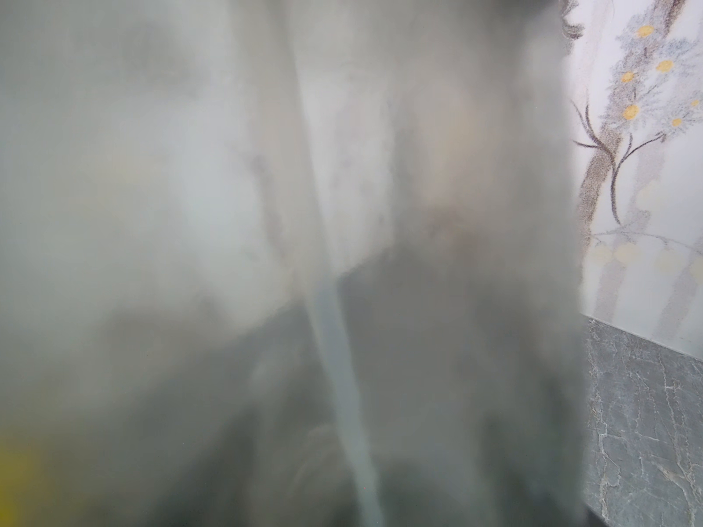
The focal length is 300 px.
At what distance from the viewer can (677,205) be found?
16.39 inches

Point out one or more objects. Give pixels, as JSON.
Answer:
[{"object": "smoky grey spray bottle", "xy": [216, 229]}, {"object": "pale dip tube", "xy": [339, 365]}]

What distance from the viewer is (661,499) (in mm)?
287

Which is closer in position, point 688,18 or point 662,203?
point 688,18

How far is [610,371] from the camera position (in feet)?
1.364

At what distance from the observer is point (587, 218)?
1.634ft

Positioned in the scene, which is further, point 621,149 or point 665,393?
point 621,149

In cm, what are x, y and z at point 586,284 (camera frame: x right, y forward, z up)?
(45.4, 53.5, -3.8)

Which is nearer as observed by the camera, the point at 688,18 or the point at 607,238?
the point at 688,18

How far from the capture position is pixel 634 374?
40.8 cm

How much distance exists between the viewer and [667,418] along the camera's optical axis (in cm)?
35.2

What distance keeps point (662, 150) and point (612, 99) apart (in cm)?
10.3

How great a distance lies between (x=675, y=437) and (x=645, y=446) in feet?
0.154

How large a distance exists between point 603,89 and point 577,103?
3.5 cm

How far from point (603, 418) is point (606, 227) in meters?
0.303

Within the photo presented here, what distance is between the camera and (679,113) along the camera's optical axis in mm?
384

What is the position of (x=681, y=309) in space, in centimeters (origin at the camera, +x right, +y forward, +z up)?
(55.5, 45.4, -7.3)

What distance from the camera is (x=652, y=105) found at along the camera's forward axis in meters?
0.399
